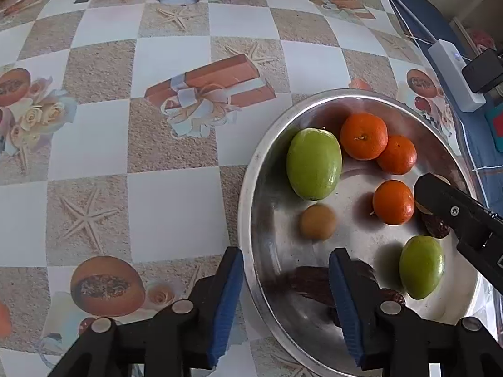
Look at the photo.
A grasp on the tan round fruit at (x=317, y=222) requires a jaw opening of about 26 mm.
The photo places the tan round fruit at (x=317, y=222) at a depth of 190 mm.
